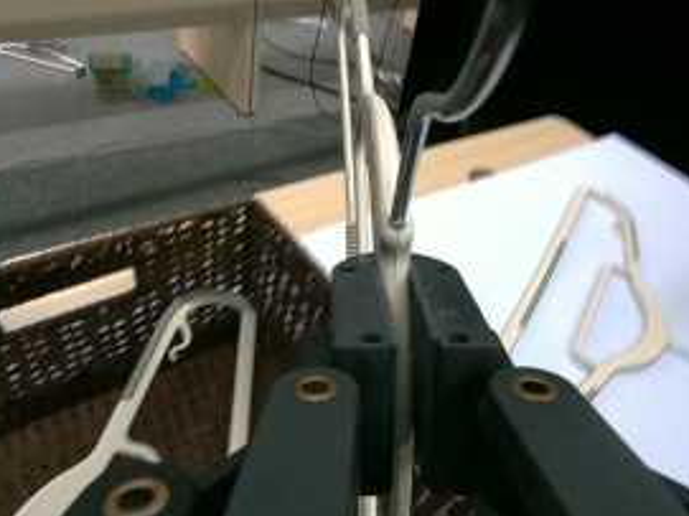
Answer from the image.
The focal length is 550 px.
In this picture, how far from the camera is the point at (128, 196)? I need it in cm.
154.5
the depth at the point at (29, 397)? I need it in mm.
359
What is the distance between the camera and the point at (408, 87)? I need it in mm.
1702
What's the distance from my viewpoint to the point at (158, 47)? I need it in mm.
2210
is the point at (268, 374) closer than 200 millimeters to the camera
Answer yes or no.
no
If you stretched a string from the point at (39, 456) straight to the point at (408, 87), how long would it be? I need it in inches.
61.4
